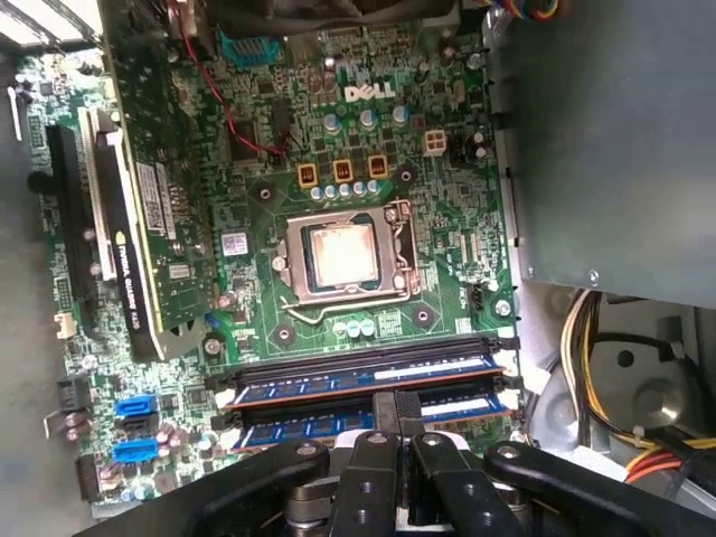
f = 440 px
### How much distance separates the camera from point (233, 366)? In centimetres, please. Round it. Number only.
24

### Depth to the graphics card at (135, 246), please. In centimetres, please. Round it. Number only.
16

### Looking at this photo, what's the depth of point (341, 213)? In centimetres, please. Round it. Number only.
23

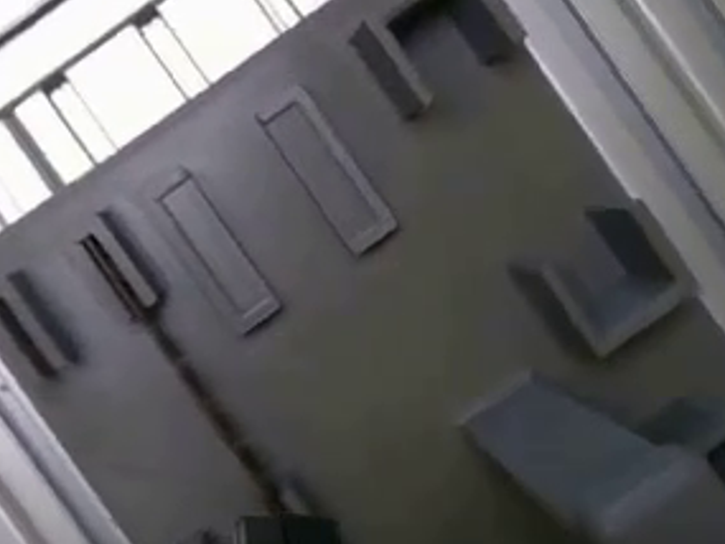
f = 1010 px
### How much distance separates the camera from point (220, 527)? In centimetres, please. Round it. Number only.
34

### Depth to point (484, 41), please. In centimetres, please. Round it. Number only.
33

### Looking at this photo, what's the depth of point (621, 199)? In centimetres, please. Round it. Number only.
36

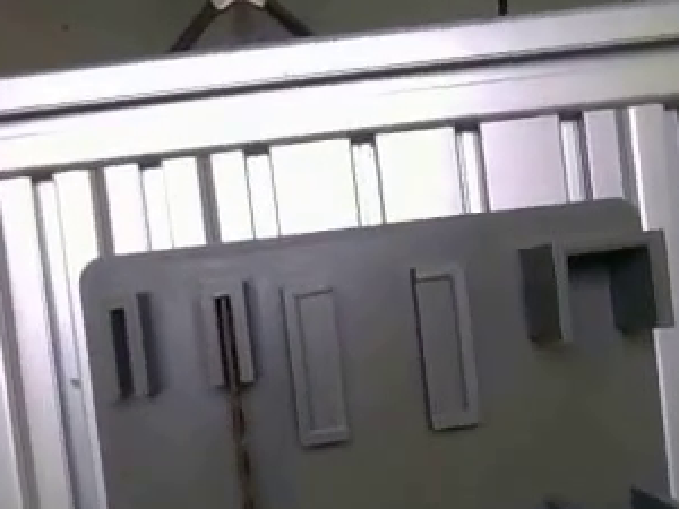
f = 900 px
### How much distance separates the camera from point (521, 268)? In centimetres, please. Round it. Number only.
33

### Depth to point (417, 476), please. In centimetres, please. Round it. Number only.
32

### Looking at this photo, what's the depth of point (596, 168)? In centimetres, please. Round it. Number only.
34

